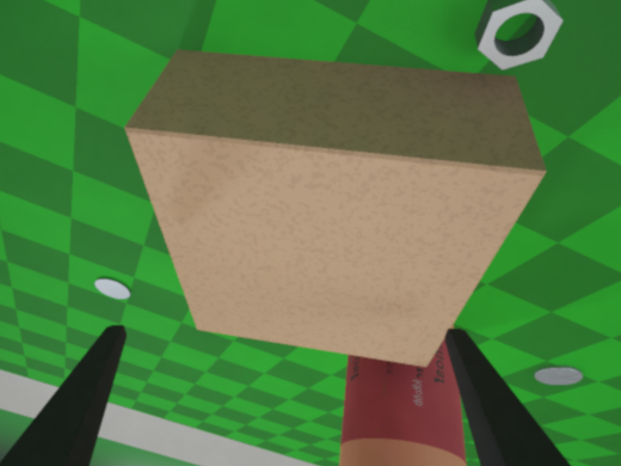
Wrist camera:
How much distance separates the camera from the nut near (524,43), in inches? 4.4
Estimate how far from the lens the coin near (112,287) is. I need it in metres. 0.253
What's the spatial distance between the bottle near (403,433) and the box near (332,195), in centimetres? 11.7
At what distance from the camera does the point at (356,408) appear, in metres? 0.195
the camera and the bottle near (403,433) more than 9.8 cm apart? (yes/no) yes
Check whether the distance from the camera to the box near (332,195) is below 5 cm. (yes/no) no
